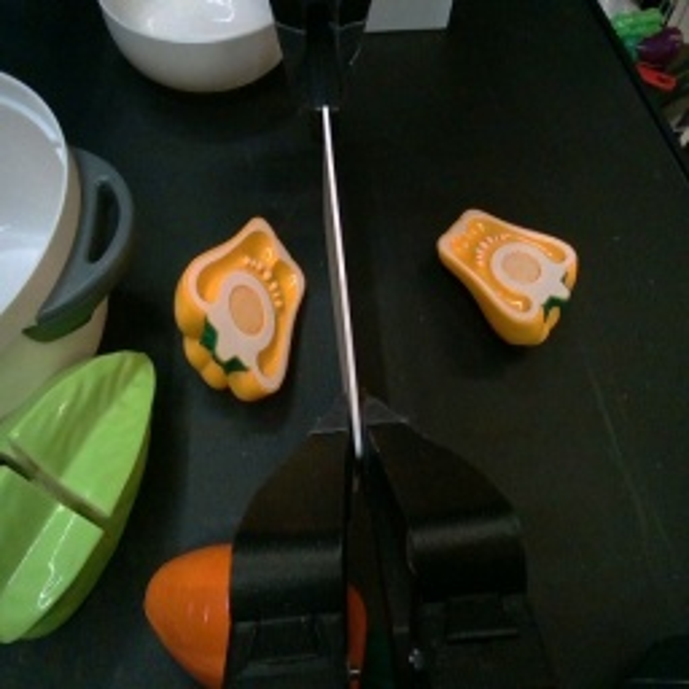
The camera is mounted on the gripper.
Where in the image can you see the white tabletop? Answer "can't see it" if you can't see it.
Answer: can't see it
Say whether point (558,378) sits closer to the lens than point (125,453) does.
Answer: No.
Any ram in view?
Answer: No.
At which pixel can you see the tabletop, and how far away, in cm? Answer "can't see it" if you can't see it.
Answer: (431,135), 26.7 cm
